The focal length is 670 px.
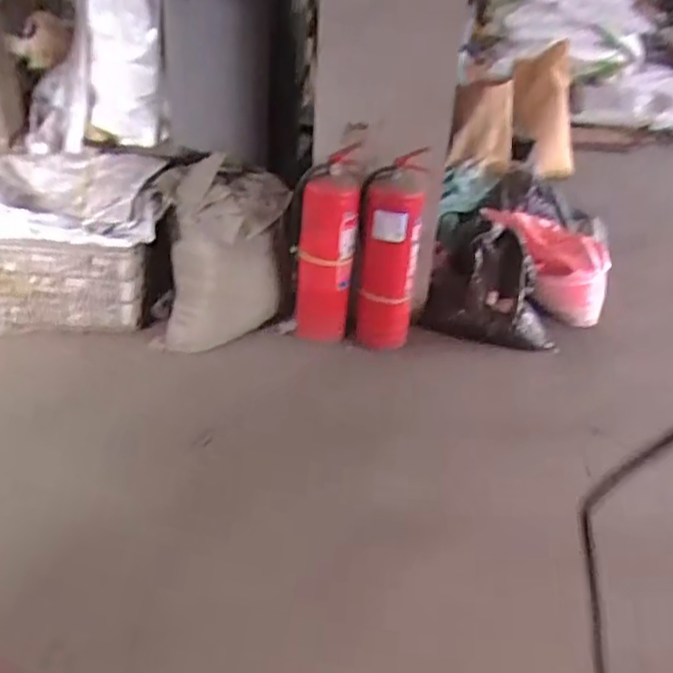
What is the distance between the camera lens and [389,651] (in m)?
1.03

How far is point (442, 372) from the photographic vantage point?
1.90 metres

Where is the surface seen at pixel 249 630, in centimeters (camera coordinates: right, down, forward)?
(-14.0, 47.1, 107.6)

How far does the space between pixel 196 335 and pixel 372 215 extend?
2.121ft

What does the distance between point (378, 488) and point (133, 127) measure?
62.23 inches

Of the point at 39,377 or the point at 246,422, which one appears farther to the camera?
the point at 39,377

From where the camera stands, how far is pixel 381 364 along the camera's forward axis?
1828 millimetres

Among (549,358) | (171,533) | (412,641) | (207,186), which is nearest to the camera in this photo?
(412,641)

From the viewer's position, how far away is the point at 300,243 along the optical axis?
1.96m

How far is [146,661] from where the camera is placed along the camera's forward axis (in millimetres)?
1053

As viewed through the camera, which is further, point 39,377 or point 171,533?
point 39,377

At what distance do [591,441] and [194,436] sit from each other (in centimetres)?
107.7

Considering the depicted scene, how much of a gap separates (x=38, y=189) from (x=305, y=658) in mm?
1739

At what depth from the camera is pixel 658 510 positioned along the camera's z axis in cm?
188.3

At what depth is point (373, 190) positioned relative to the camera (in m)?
1.76

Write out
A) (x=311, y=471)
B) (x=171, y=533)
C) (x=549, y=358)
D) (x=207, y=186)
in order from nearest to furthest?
(x=171, y=533), (x=311, y=471), (x=207, y=186), (x=549, y=358)

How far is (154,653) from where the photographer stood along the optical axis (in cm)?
106.1

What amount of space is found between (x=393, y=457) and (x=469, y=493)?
8.65 inches

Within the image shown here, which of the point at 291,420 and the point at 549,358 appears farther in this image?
the point at 549,358

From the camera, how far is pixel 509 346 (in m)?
2.13

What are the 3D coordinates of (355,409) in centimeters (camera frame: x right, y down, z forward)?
(4.7, 18.5, 171.0)

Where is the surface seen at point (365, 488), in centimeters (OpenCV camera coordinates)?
(7.3, 37.7, 166.5)

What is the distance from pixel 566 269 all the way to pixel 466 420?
0.82 metres
